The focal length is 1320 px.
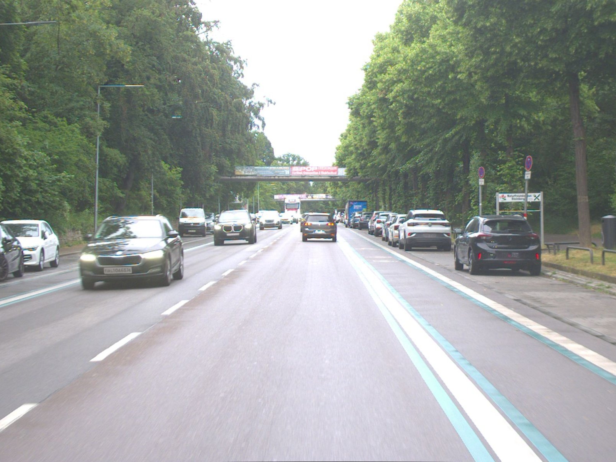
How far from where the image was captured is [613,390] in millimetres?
11301

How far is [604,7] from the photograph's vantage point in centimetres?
3226

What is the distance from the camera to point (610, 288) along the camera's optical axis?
25.8 meters

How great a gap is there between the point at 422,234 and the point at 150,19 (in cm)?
3467

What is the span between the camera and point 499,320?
61.2 ft

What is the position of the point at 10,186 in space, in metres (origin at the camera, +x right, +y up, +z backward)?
(-10.32, 1.53, -46.02)

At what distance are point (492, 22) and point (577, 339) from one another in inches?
752

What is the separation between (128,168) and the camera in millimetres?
75557

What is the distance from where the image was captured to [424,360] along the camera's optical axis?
13646mm

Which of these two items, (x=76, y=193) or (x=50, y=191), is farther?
(x=76, y=193)

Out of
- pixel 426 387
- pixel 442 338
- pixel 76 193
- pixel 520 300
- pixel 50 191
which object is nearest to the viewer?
pixel 426 387

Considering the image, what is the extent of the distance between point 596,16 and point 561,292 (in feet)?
33.0

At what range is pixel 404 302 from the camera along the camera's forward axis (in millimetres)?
22317

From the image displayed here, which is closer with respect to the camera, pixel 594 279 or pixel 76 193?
pixel 594 279

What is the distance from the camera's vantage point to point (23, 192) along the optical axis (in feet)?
159

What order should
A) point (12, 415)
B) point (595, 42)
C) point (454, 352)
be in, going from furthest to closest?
1. point (595, 42)
2. point (454, 352)
3. point (12, 415)

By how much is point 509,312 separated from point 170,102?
5608 centimetres

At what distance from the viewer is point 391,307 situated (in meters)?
20.9

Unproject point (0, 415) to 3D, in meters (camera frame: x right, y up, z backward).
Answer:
(-2.26, -1.35, -9.74)

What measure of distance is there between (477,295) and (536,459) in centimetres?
1650

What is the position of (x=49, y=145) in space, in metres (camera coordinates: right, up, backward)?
(-10.96, 3.60, -56.11)

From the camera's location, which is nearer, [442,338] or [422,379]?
[422,379]

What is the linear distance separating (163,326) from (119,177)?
62973 mm
